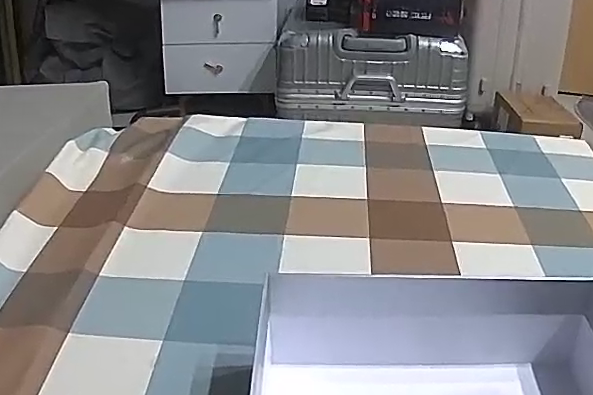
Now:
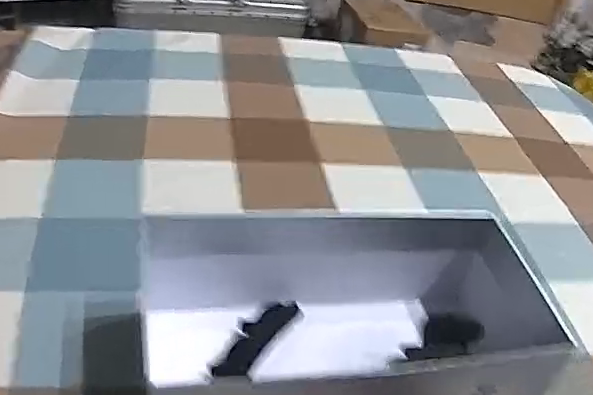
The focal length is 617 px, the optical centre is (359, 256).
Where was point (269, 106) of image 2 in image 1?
[407, 189]
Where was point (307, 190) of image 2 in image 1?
[435, 265]
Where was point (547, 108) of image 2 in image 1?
out of view
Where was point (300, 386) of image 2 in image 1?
out of view
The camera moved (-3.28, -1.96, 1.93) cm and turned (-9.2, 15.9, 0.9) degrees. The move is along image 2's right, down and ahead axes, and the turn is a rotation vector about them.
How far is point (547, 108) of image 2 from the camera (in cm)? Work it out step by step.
Match in image 1: out of view, so can't triangulate
Estimated depth ~ 61.6 cm
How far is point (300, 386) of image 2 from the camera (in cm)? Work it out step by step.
Match in image 1: out of view, so can't triangulate
Estimated depth ~ 21.7 cm
